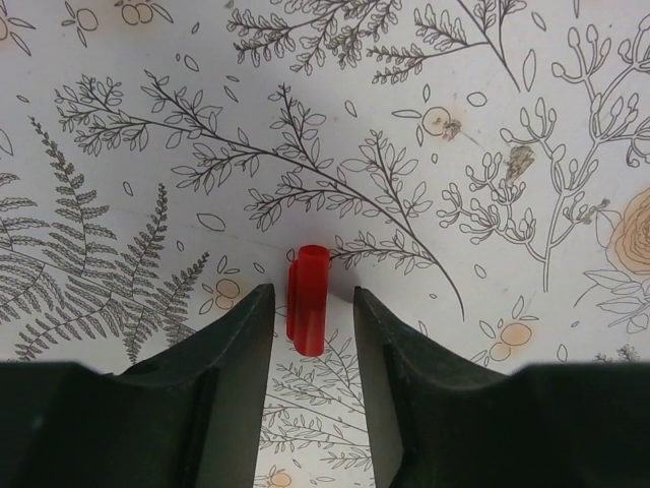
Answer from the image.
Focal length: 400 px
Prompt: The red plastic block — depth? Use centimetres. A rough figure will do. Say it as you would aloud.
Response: Fourteen centimetres.

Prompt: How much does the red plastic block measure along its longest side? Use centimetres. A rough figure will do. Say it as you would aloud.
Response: Four centimetres.

